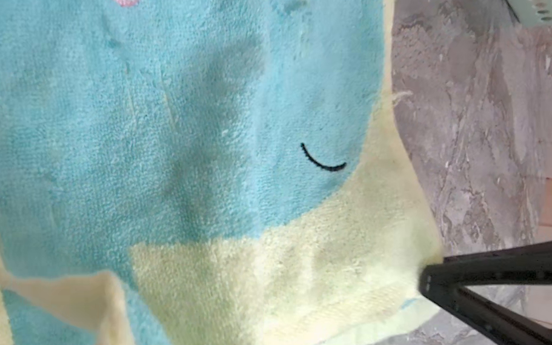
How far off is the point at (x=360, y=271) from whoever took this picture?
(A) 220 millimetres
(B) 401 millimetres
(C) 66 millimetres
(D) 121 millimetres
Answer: (A)
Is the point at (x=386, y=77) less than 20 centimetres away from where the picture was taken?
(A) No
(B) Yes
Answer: (A)
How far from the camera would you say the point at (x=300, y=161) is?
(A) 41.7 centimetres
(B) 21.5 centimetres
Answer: (B)
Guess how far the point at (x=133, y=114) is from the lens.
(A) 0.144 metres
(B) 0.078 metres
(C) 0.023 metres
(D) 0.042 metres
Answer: (A)
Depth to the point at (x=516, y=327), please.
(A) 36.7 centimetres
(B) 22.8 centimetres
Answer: (B)
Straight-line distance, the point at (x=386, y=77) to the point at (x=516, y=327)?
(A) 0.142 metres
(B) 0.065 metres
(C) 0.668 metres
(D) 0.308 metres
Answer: (A)
